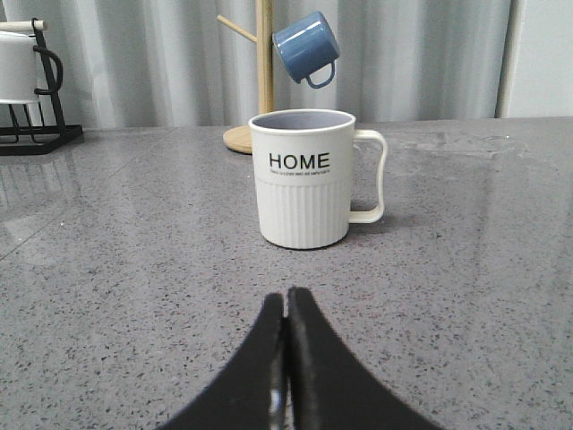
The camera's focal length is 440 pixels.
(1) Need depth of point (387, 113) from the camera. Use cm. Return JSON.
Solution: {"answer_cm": 79.7}
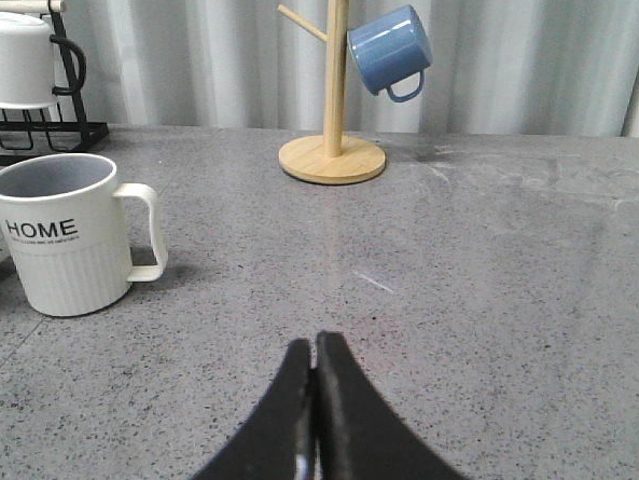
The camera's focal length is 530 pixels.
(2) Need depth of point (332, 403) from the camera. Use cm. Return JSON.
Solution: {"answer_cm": 8.6}
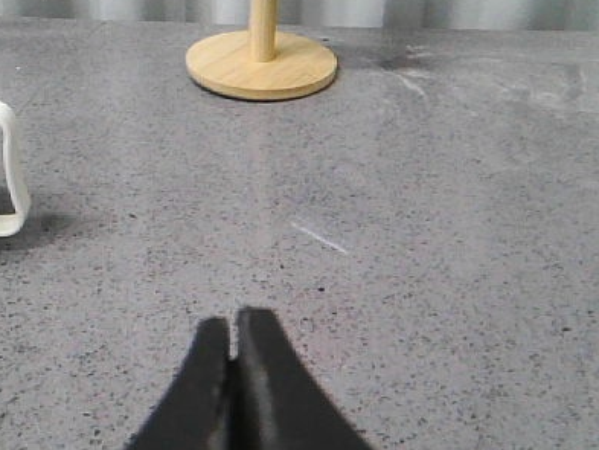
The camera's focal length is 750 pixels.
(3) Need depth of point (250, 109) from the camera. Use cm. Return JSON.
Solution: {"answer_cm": 56.4}
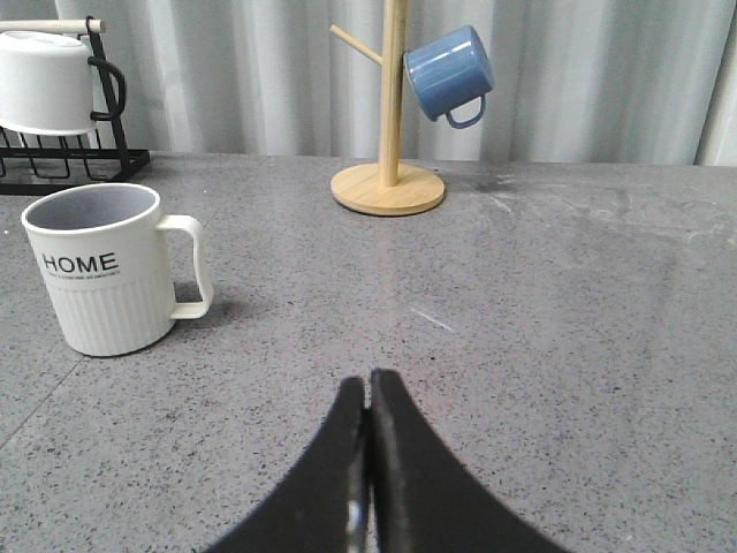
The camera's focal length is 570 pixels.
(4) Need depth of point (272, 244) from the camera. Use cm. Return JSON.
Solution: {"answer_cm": 53.3}
